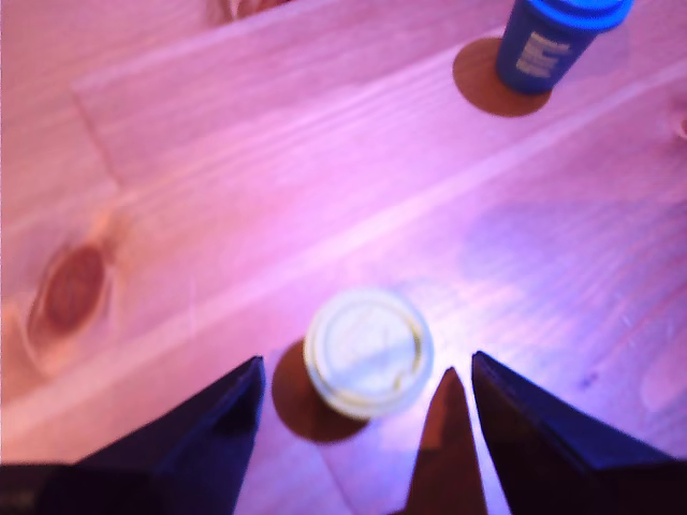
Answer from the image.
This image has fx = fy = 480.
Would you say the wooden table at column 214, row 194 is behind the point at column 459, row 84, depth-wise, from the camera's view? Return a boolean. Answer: false
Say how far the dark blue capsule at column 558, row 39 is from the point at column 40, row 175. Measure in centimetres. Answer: 16.8
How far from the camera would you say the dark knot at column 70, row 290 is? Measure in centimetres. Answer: 14.2
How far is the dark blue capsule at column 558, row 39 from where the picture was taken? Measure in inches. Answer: 6.0
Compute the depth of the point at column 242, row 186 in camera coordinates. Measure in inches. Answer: 6.2
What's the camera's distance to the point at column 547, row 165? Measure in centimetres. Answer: 17.1
